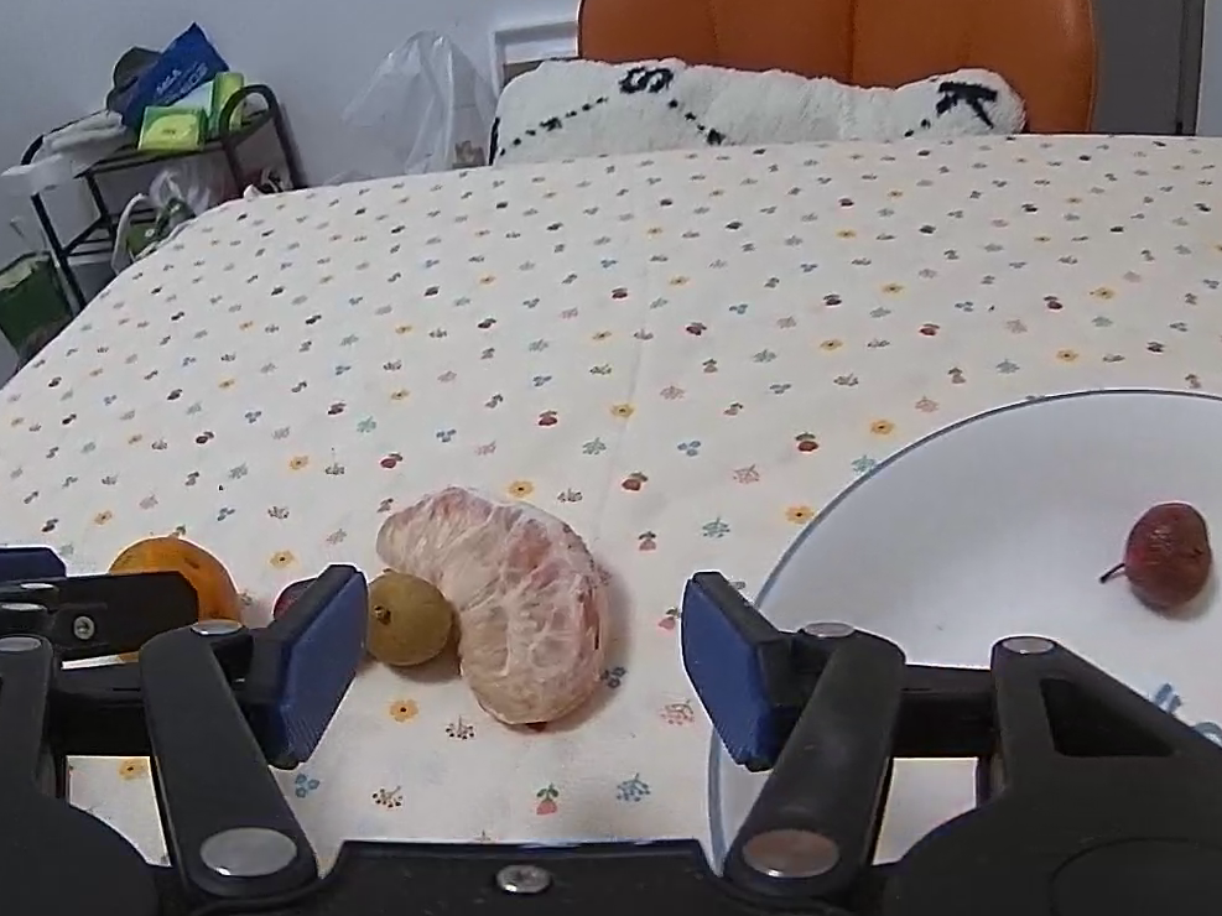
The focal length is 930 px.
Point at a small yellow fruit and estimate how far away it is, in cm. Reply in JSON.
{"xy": [409, 629], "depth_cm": 23.1}
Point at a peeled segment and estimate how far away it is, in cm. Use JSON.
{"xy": [519, 578], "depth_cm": 23.9}
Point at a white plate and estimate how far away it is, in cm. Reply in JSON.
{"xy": [987, 529], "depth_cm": 20.9}
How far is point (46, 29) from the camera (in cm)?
192.9
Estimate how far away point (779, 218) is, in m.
0.410
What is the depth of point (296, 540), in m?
0.295
